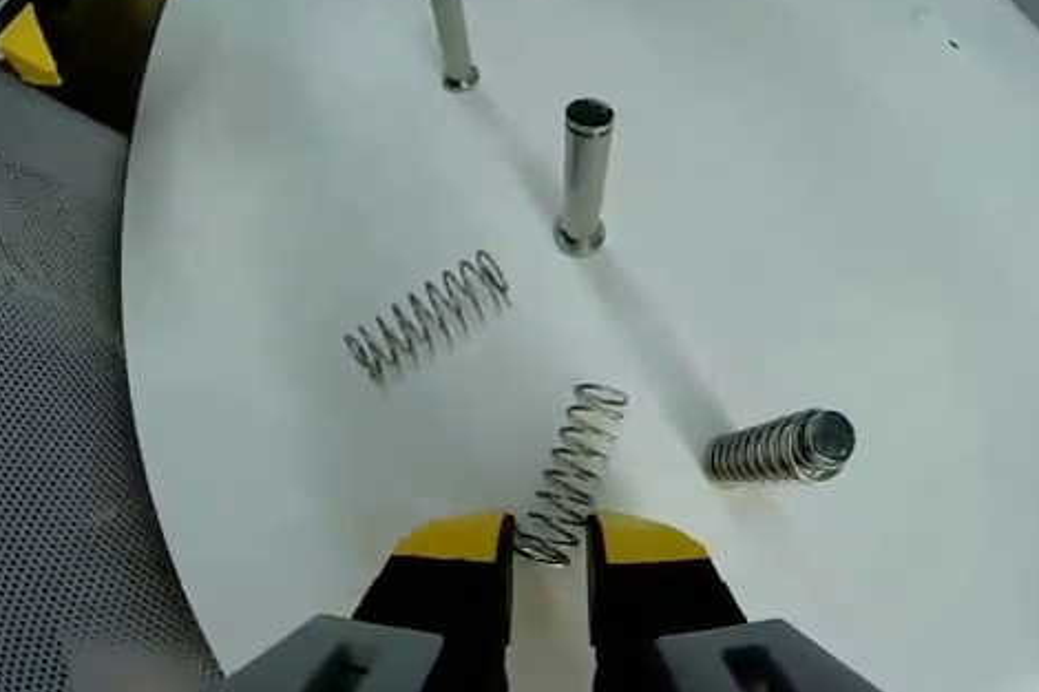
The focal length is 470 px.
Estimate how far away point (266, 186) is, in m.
0.17
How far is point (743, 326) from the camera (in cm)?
14.2
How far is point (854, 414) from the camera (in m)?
0.13
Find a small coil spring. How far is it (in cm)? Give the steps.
Location: (456, 303)
Edge pixels: (360, 363), (501, 272)
Size in the image = sqrt((501 - 360)^2 + (363 - 272)^2) = 168 px
True size: about 5.4 cm
Distance = focal length * true size / size in the image = 470 * 5.4 / 168 = 15.1 cm
